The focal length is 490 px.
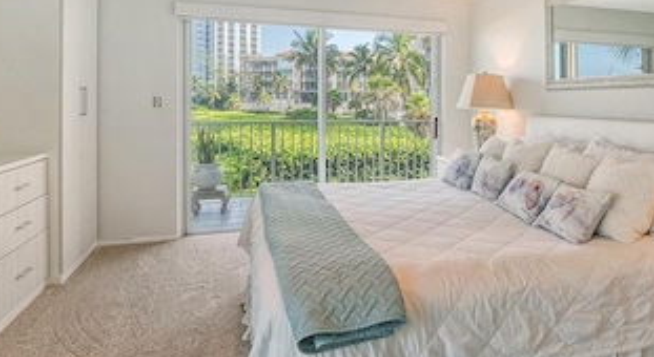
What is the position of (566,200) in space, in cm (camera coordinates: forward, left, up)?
(218, -115, -11)

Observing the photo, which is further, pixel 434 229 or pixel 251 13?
pixel 251 13

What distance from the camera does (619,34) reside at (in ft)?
9.38

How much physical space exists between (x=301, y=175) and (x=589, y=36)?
3129mm

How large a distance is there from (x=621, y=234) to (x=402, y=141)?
11.2ft

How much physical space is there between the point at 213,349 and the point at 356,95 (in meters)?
2.96

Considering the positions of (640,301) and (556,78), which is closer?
(640,301)

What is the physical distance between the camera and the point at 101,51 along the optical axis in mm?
4517

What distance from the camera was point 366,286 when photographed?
5.50 feet

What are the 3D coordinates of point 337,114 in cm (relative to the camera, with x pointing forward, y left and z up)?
(508, -16, 68)

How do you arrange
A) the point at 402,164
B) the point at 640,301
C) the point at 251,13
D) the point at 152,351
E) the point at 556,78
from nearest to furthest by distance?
1. the point at 640,301
2. the point at 152,351
3. the point at 556,78
4. the point at 251,13
5. the point at 402,164

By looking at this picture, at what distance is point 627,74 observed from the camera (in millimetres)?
2804

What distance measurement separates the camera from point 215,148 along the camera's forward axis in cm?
513

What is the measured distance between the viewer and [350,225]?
2.45 meters

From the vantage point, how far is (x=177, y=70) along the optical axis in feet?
15.3

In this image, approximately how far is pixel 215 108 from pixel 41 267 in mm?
1884

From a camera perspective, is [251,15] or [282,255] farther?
[251,15]

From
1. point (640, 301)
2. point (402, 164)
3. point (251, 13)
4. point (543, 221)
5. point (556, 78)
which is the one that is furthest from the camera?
point (402, 164)

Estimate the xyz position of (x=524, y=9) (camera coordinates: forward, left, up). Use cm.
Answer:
(391, -176, 150)

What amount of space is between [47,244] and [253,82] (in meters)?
2.06

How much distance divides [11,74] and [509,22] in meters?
3.80

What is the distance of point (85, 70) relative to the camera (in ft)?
13.9

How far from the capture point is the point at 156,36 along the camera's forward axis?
14.9 feet
